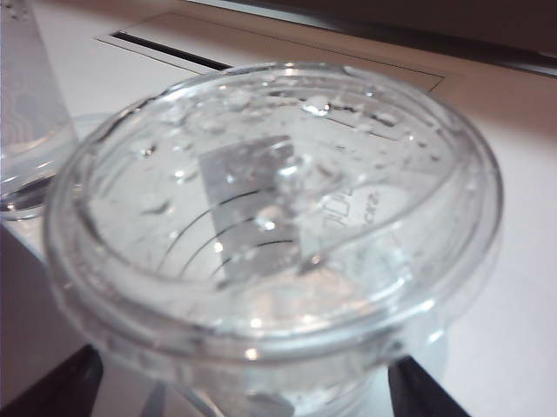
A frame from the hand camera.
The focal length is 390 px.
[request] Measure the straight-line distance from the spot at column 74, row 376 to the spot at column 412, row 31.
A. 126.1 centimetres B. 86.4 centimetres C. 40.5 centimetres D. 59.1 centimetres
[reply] C. 40.5 centimetres
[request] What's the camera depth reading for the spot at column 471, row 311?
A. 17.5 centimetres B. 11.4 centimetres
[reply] A. 17.5 centimetres
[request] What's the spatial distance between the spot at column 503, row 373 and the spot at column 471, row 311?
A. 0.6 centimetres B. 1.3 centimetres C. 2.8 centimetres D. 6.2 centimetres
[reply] C. 2.8 centimetres
